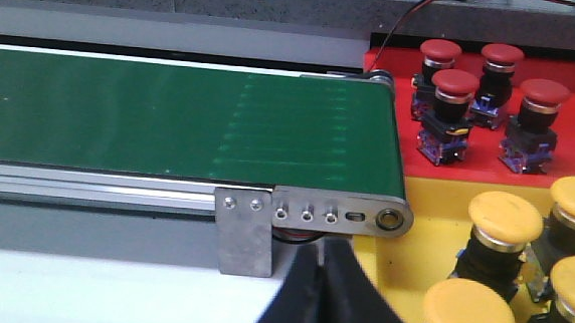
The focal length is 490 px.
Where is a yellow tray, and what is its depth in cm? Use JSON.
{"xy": [403, 265], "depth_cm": 33.2}
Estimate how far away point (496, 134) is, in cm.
48.3
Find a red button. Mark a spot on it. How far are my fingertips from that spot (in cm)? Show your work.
Where the fingertips would meet: pixel (330, 281), depth ≈ 11.7 cm
Red button: pixel (497, 52), depth ≈ 46.2 cm
Forward = object depth - fingertip depth = 46.2 - 11.7 = 34.5 cm
Right of the fingertips ≈ 16.3 cm
Down from the fingertips ≈ -11.9 cm
Straight-line distance = √(forward² + right² + down²) = √(34.5² + 16.3² + (-11.9)²) = 40.0 cm
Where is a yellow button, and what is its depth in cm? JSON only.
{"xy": [504, 215], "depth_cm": 26.4}
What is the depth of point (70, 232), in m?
0.34
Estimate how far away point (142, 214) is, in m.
0.36
